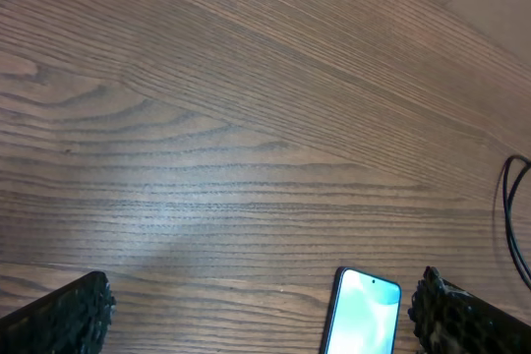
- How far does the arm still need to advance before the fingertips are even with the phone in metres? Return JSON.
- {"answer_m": 0.13}
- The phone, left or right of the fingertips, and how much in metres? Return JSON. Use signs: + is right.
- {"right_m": 0.08}
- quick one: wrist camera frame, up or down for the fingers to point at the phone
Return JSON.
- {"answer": "down"}
